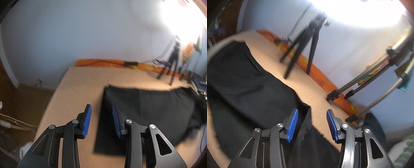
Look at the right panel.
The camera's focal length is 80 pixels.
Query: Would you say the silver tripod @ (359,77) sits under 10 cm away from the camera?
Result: No
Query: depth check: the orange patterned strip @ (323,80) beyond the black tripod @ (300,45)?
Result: Yes
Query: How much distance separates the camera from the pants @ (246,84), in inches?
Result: 5.5 in
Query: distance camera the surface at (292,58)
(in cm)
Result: 18.5 cm
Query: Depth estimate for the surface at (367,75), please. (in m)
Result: 0.188 m
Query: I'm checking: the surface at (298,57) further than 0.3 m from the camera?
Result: No
